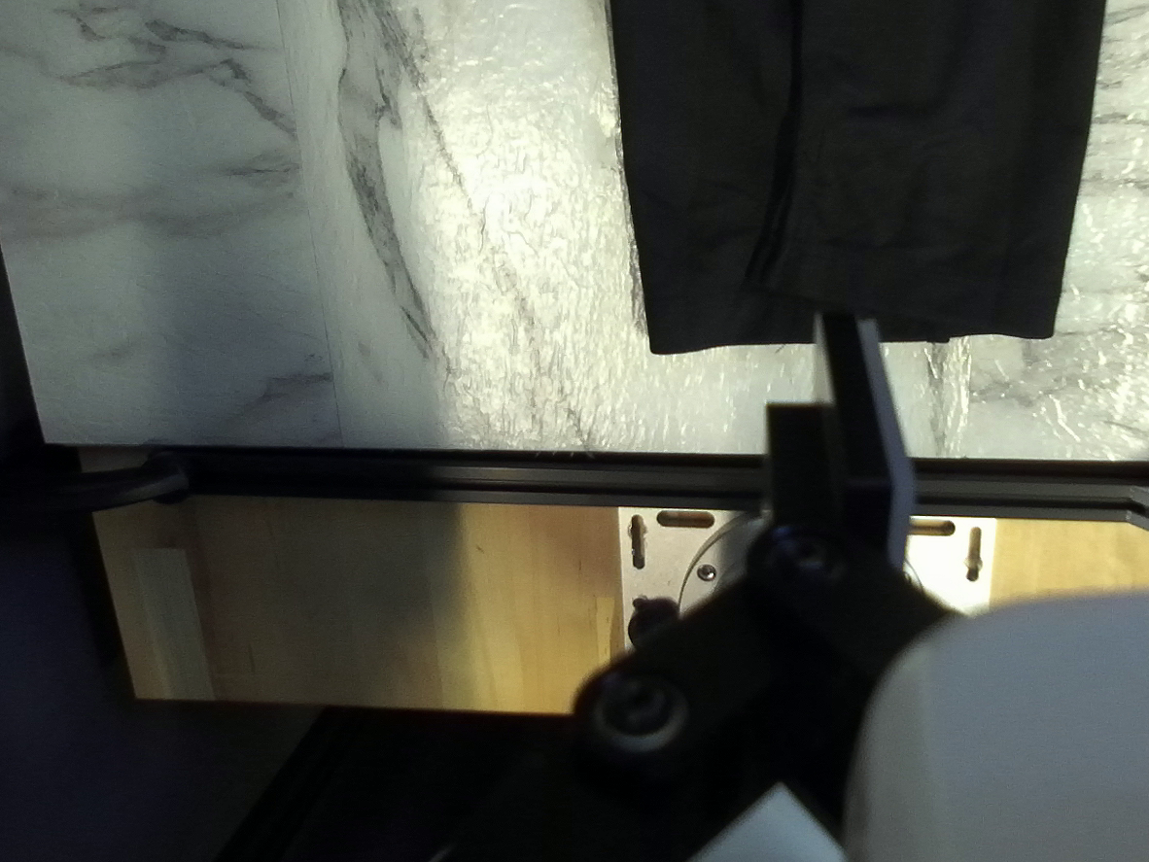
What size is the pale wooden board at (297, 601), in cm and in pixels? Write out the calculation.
Physical size ≈ 28.1 cm
Opposite edges: (113, 596), (618, 611)
Size in the image = √((618 - 113)² + (611 - 596)²) = 505 px
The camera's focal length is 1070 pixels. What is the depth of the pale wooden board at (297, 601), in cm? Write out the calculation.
Distance from the camera = focal length · physical size / size in the image = 1070 · 28.1 / 505 = 59.5 cm
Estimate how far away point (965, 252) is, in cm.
46.8
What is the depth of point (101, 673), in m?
0.63
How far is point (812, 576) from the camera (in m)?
0.10
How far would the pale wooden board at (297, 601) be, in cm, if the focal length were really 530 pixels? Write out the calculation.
Distance from the camera = focal length · physical size / size in the image = 530 · 28.1 / 505 = 29.5 cm
